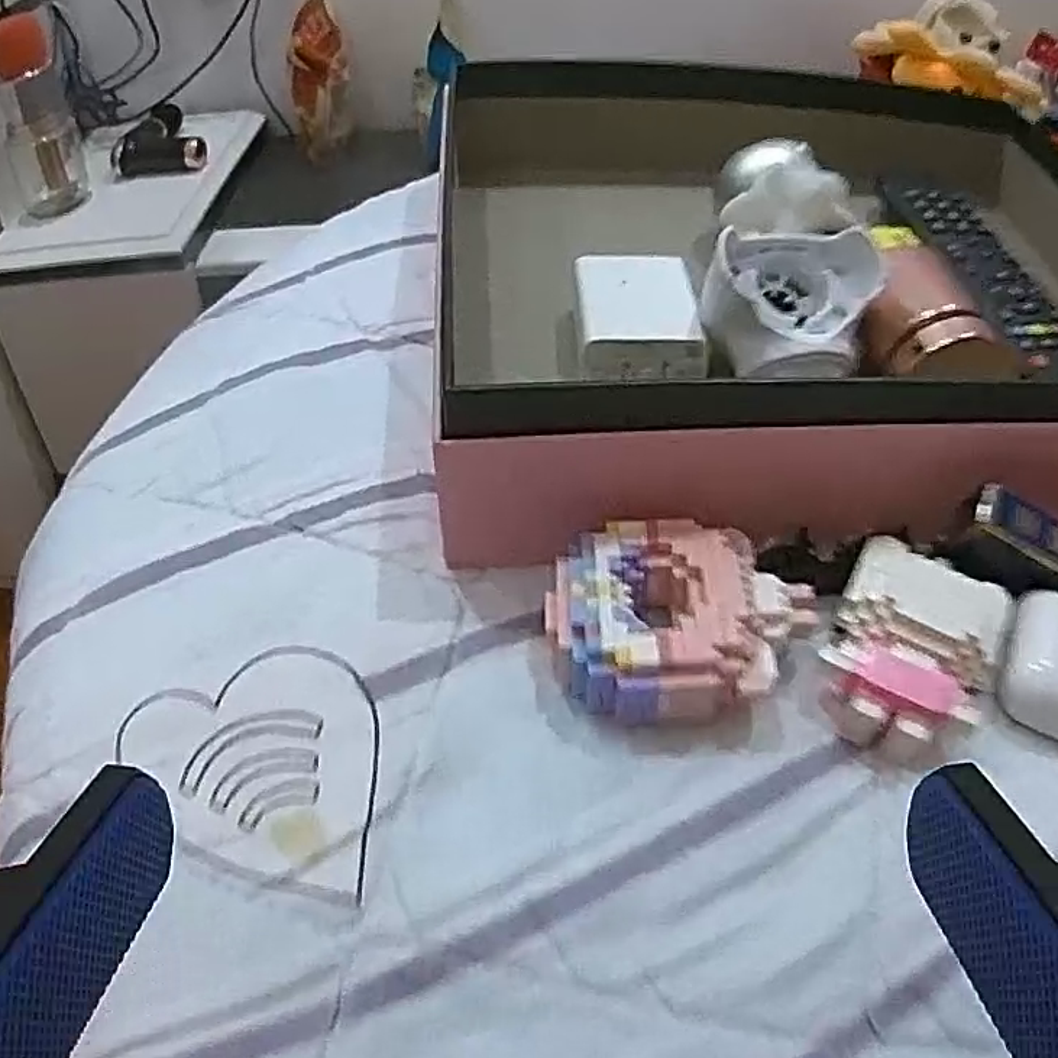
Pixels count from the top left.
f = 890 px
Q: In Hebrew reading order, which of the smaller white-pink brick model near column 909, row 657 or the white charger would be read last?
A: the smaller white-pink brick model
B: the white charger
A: B: the white charger
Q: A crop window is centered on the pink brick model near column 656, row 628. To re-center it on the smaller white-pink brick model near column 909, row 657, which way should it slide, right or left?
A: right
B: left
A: A: right
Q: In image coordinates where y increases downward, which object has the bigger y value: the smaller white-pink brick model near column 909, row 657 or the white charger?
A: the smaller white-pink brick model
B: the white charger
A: A: the smaller white-pink brick model
